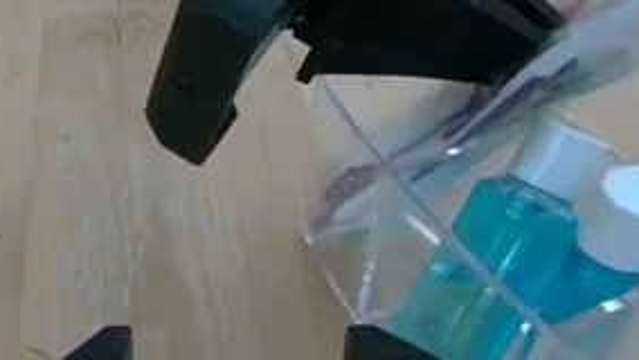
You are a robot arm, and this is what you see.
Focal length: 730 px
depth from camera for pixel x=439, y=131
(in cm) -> 26.2
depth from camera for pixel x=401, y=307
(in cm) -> 28.5
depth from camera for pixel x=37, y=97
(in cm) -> 37.6
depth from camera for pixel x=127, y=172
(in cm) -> 33.9
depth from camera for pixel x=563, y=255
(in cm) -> 22.3
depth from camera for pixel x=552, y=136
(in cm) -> 23.6
